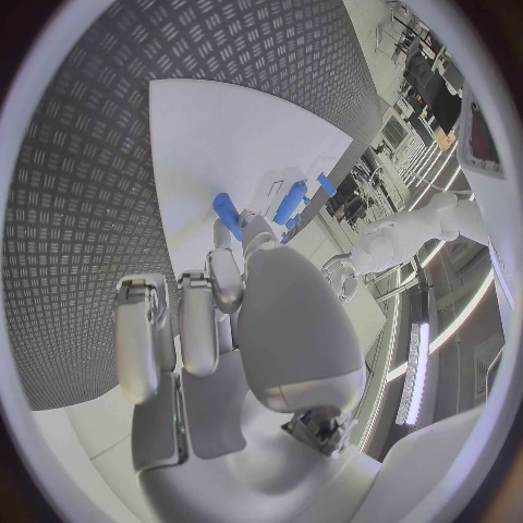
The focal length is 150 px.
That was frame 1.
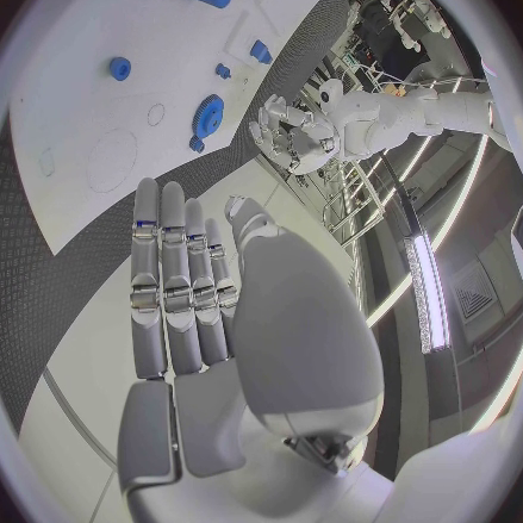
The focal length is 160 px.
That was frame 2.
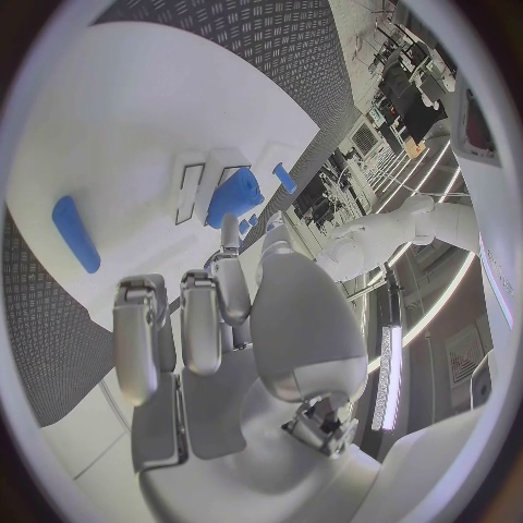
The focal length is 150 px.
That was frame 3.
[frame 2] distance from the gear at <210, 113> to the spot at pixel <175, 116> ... 5.7 cm.
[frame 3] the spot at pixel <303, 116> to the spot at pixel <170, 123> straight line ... 18.8 cm.
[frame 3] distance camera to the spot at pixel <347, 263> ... 29.0 cm.
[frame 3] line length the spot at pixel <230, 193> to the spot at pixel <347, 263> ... 28.6 cm.
